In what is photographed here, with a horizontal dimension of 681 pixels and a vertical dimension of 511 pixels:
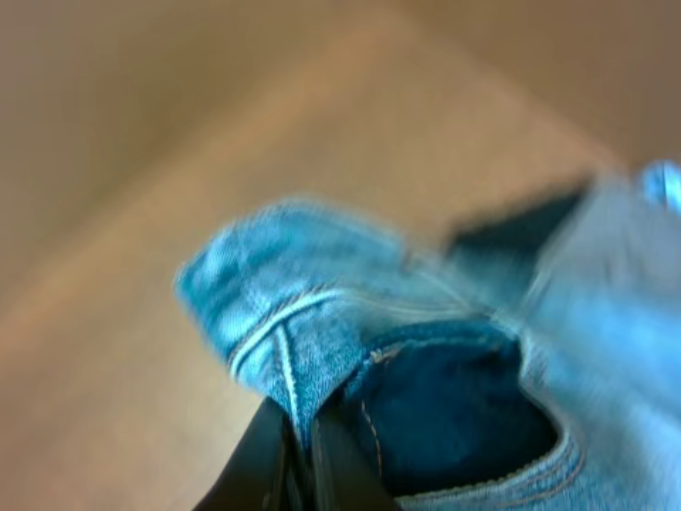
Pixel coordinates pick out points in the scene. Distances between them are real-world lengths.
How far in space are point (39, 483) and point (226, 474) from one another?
535 mm

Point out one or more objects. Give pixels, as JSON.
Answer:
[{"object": "denim jeans", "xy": [273, 284]}]

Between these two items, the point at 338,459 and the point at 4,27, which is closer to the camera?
the point at 338,459

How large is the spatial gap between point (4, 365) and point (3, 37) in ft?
1.207

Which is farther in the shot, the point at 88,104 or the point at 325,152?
the point at 325,152

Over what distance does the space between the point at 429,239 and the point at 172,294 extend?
0.945ft

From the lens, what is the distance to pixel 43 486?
450 mm

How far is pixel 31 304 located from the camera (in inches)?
20.35

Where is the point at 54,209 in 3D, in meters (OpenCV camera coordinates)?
(-0.302, -0.049, 0.458)

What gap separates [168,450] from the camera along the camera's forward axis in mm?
451

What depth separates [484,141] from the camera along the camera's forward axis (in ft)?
1.718

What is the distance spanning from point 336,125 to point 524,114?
20.9 centimetres

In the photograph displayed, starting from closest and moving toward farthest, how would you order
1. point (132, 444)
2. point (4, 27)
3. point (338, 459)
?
point (338, 459) < point (4, 27) < point (132, 444)

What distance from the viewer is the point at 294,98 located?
0.570 meters

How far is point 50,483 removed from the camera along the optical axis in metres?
0.450

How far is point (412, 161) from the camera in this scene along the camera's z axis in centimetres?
52.5

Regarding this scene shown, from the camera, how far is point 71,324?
50.4 centimetres

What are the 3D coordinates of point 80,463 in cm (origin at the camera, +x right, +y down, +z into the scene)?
(-27.1, 21.7, 45.4)
